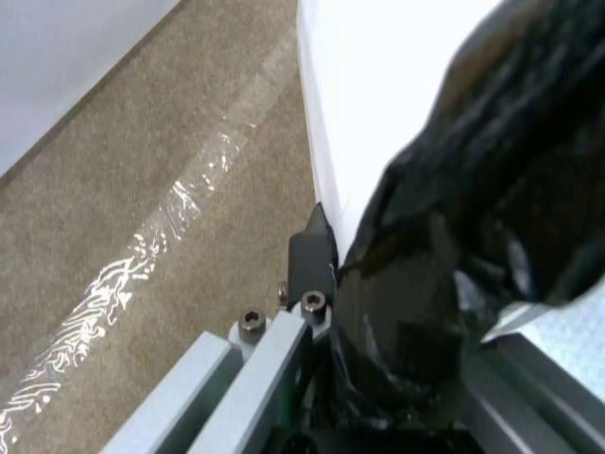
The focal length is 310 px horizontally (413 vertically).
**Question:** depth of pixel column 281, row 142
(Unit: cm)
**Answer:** It's 48.3 cm away.

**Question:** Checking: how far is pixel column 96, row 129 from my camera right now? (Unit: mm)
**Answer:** Around 423 mm.

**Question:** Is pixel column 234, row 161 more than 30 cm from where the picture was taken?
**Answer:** Yes.

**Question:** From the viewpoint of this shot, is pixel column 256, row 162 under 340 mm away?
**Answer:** No.

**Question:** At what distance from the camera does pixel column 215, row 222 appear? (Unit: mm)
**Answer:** 431 mm from the camera.

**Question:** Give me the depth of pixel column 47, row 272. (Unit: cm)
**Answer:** About 37.0 cm from the camera.

